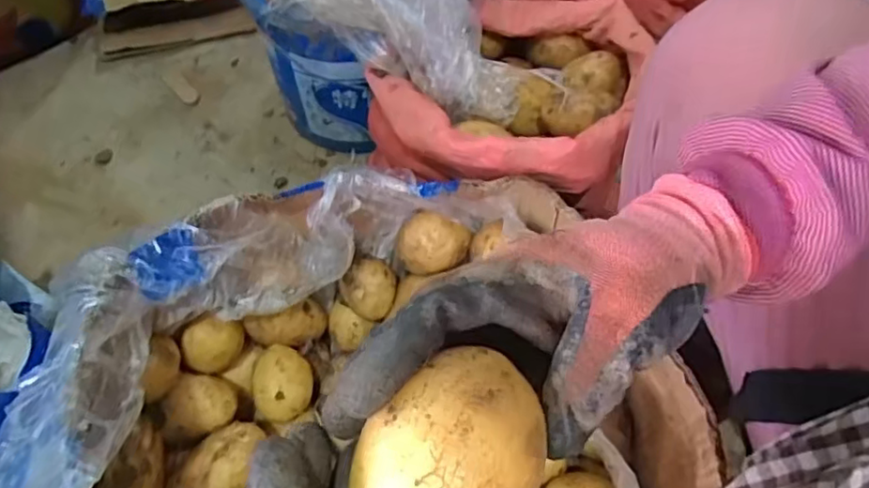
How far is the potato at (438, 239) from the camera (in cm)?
59.1
